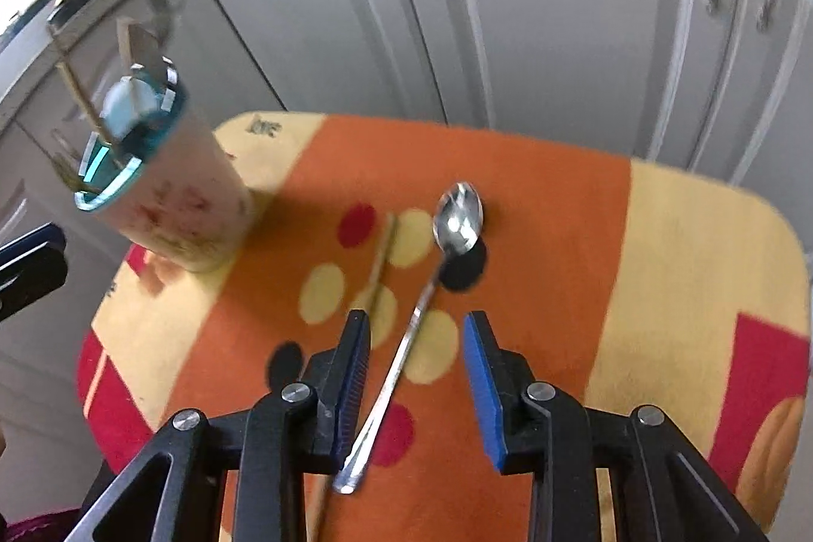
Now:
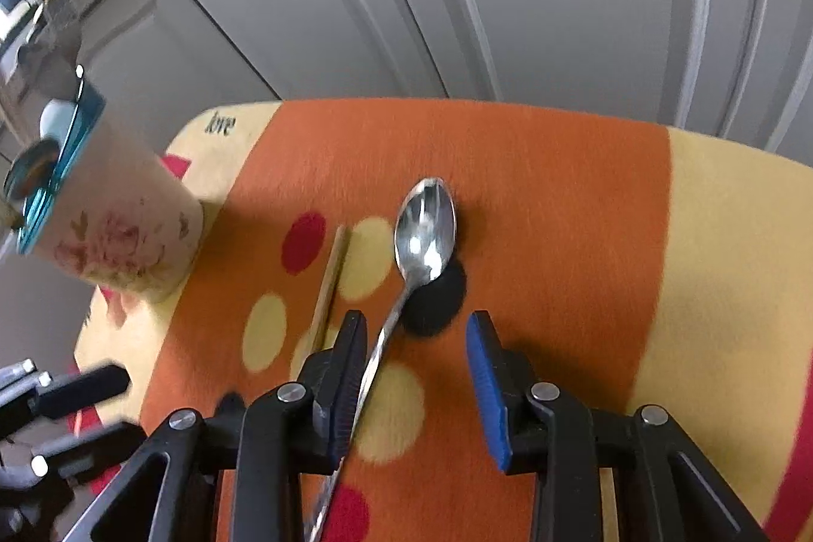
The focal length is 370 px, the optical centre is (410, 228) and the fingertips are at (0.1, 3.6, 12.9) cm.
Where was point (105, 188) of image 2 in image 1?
[188, 164]
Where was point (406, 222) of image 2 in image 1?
[446, 212]
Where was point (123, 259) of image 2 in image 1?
[188, 228]
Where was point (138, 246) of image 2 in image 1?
[205, 219]
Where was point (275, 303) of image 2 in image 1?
[333, 270]
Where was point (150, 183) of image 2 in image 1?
[220, 167]
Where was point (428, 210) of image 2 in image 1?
[464, 203]
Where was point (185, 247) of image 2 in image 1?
[240, 226]
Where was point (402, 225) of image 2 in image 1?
[442, 212]
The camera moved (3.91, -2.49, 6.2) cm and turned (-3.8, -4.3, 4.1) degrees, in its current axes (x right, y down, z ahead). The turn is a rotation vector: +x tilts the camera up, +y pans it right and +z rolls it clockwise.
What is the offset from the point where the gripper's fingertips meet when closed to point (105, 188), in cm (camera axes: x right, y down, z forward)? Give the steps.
In image 1: (188, 164)
Lens distortion: too large to triangulate
Estimated depth ~ 15.5 cm
Right of the camera ~ -17.2 cm
Down from the camera ~ -2.3 cm
Offset = (right, down, depth) - fingertips = (-17.2, -2.3, 15.5) - (0.1, 3.6, 12.9) = (-17.3, -5.9, 2.6) cm
If I closed now, would that point be between the fingertips? no
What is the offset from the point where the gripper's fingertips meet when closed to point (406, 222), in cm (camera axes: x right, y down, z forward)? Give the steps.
In image 1: (446, 212)
Lens distortion: small
Corrected for the turn = (446, 212) rotated by (3.8, 4.3, -4.1) degrees = (472, 183)
Disparity in x = 472 - 406 = 66 px
Pixels from centre = 472 - 410 = 62 px
Depth = (focal length * move right - pixels from centre * move ahead) / disparity = (370 * 3.91 - 62 * 6.2) / 66 = (1446.7 - 384.4) / 66 = 1062.3 / 66 = 16.1 cm
Right of the camera = (x - centre x) * depth / focal length = (406 - 410) * 16.1 / 370 = -0.2 cm
Down from the camera = (y - centre y) * depth / focal length = (222 - 228) * 16.1 / 370 = -0.3 cm
Offset = (right, down, depth) - fingertips = (-0.2, -0.3, 16.1) - (0.1, 3.6, 12.9) = (-0.3, -3.9, 3.2) cm
If I closed now, would that point be between the fingertips? no
